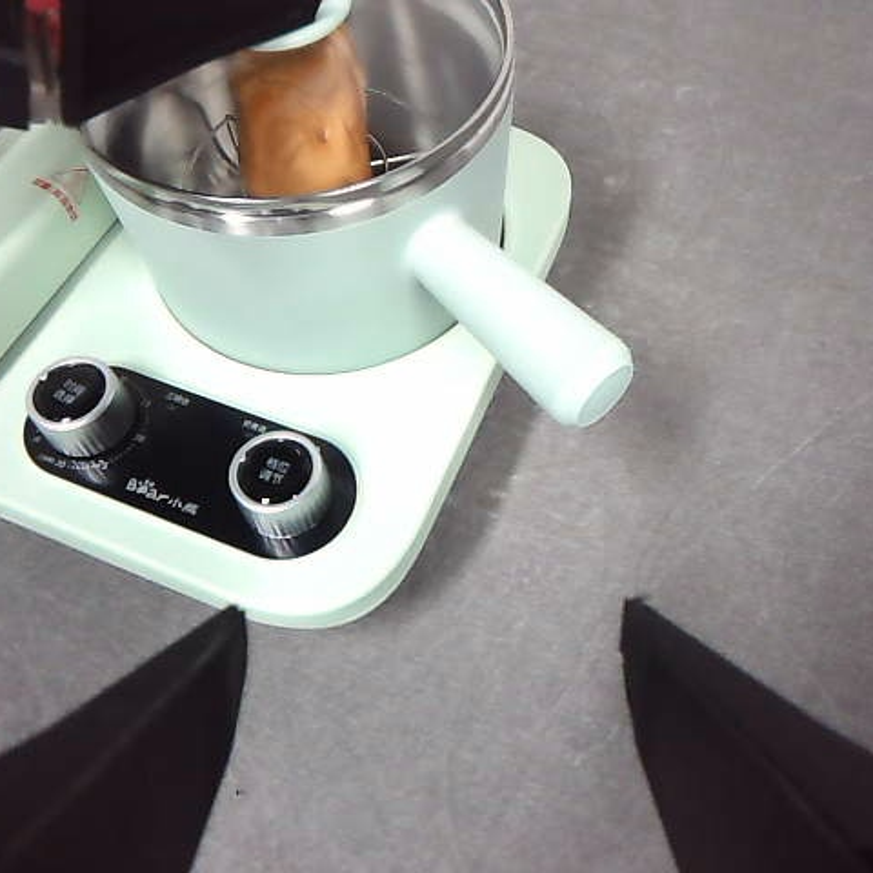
Q: Which way is the potato seen at (x=301, y=113) from the fingertips, left or right, and how far in cm?
A: left by 4.4 centimetres
Q: Should the arm shift up or down, in the image from its camera, to be aimed at the potato seen at (x=301, y=113)?
A: up
Q: Distance the end effector must still advance to come level with the potato seen at (x=301, y=113) in cm?
A: 19.7 centimetres
